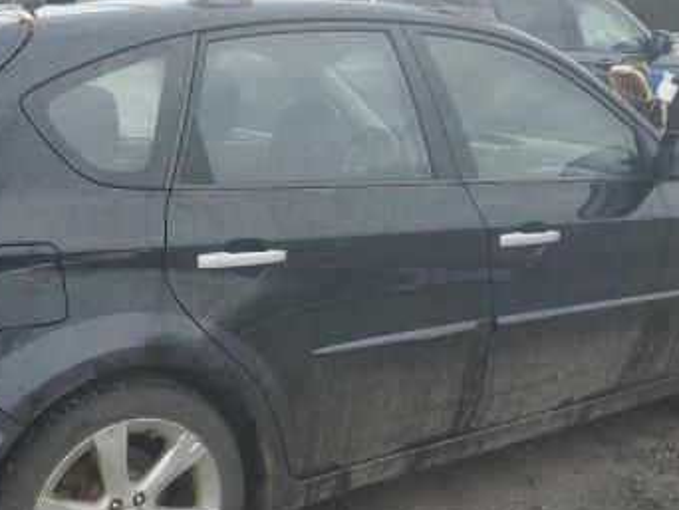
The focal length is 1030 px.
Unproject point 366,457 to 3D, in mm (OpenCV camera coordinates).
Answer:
(78, 590, 2969)

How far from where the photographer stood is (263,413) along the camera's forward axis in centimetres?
264

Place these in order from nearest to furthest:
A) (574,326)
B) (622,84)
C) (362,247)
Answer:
(362,247) → (574,326) → (622,84)

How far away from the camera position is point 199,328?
2453mm

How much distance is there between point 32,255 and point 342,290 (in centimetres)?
86

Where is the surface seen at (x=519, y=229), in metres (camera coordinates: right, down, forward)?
(0.54, -0.07, 3.14)

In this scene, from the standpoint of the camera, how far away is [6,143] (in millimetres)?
2290

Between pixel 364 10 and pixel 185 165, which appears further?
pixel 364 10

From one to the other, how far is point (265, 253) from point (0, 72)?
0.76 meters

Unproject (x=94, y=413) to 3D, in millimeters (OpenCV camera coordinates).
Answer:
(-565, 365, 2310)

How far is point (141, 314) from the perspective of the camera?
92.8 inches

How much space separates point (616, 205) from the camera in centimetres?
346

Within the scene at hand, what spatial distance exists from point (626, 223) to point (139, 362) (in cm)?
182

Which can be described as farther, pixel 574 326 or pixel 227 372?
pixel 574 326

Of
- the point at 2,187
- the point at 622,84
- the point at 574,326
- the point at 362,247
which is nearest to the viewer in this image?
the point at 2,187

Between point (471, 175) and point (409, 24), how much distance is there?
0.49 metres

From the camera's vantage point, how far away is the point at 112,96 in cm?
248

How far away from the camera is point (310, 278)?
266 centimetres

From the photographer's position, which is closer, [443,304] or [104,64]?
[104,64]

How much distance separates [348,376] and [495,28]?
1283mm

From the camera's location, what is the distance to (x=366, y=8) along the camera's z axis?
3.09m

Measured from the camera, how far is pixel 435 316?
295 centimetres

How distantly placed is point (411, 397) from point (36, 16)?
1470 mm
